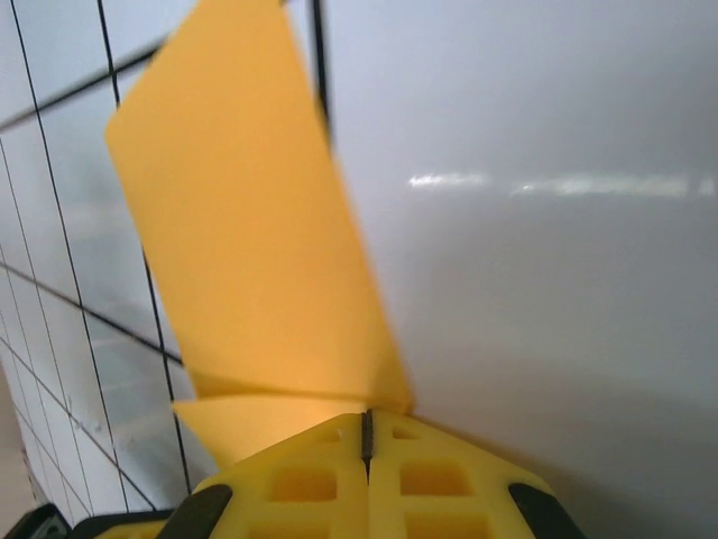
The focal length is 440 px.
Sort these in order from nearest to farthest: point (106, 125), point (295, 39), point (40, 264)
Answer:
point (295, 39) < point (106, 125) < point (40, 264)

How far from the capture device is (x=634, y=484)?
6.2 cm

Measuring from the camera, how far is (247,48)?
3.80 inches

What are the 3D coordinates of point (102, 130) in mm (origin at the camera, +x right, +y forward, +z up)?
(-95, 162, 53)

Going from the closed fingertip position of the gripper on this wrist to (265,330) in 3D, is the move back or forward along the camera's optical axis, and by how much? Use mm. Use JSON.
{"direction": "forward", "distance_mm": 23}

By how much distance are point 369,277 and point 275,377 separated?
4.8 centimetres

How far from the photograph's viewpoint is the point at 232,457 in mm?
148

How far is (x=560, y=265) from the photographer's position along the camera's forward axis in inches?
2.45

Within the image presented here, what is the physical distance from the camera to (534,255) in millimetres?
64

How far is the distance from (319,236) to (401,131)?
0.03 metres

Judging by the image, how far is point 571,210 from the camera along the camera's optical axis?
0.06 m

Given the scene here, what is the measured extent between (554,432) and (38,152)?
0.27m

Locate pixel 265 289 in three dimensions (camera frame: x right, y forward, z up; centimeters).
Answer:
(-2.4, 11.2, -0.4)

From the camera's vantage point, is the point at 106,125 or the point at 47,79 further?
the point at 47,79

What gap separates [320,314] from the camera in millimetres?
100

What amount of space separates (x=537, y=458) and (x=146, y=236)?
0.14m

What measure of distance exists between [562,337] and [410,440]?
0.03 meters

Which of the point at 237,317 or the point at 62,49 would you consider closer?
the point at 237,317

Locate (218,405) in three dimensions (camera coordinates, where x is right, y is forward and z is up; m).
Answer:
(-0.046, 0.145, -0.043)

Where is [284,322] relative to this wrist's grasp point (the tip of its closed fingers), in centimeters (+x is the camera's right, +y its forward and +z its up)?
(-2.0, 1.7, 2.2)

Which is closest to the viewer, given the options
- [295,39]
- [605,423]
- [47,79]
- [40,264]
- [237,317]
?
[605,423]

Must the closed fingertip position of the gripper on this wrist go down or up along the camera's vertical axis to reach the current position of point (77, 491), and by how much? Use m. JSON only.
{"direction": "down", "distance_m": 0.151}

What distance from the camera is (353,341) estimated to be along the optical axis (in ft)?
0.31

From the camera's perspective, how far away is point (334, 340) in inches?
3.88

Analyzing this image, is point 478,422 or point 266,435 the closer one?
point 478,422

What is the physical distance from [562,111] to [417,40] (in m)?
0.03

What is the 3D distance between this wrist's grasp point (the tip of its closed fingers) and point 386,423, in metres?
0.01
